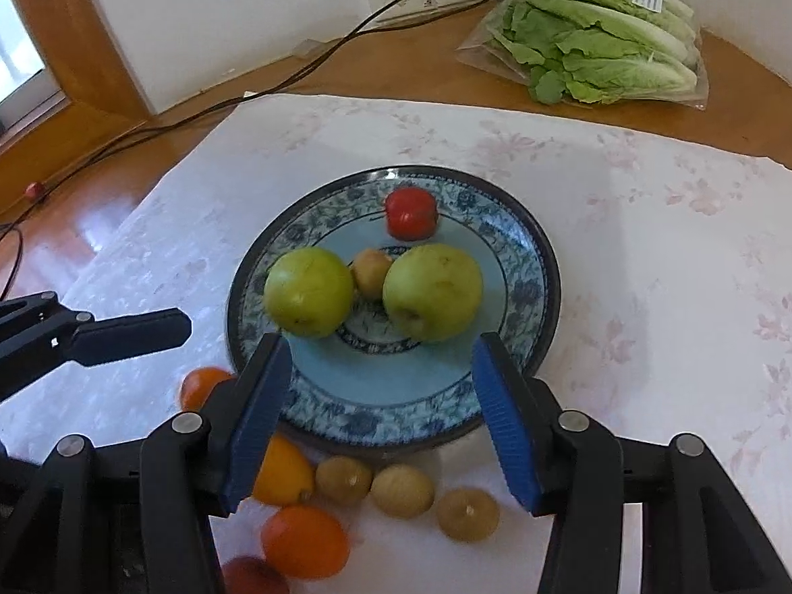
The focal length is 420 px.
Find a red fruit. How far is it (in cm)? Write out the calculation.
Location: (410, 206)
Edges: (385, 214), (437, 214)
Size in the image = 437 - 385 = 52 px
Actual size ≈ 2.8 cm
Depth = focal length * actual size / size in the image = 420 * 2.8 / 52 = 22.6 cm
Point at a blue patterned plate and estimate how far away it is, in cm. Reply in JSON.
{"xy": [373, 392], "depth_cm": 18.6}
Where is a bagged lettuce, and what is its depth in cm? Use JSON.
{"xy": [583, 42], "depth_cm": 29.4}
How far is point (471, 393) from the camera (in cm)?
17.2
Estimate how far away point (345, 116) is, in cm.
36.1
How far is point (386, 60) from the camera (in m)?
0.431
